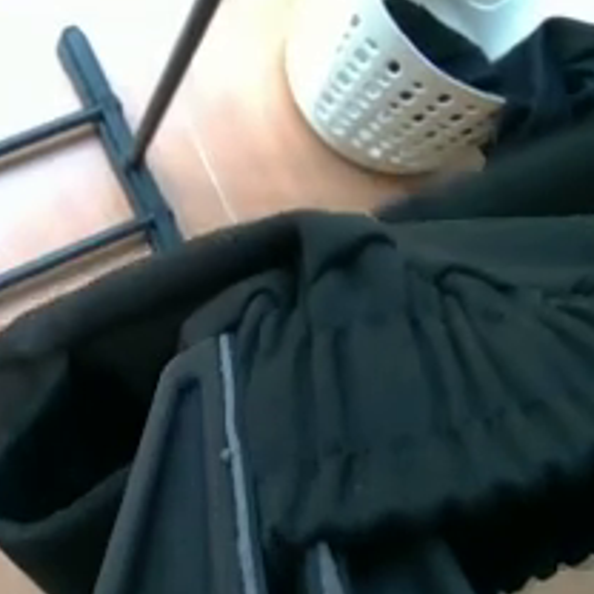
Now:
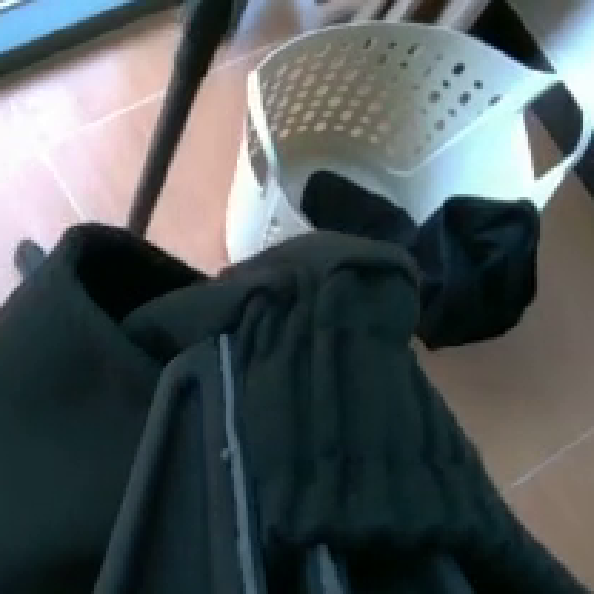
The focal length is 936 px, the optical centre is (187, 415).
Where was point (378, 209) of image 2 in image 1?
[454, 44]
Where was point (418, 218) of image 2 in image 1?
[495, 54]
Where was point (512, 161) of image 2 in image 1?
out of view
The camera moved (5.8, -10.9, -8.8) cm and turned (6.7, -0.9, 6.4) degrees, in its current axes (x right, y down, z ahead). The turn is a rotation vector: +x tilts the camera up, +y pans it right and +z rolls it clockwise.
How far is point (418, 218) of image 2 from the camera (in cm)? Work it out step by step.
Match in image 1: (495, 54)
Lens distortion: small
Without the rotation = (495, 54) rotated by (-6.7, 0.9, -6.4) degrees = (464, 142)
Disparity in y = 142 - 218 = -76 px
Pixels from centre = 142 - 415 = -273 px
Depth = (focal length * move down - pixels from centre * move ahead) / disparity = (936 * (-10.9) - (-273) * (-8.8)) / (-76) = (-10202.4 - 2402.4) / (-76) = -12604.8 / (-76) = 165.9 cm
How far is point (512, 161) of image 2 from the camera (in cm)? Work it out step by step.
Match in image 1: out of view, so can't triangulate
Estimated depth ~ 144.2 cm
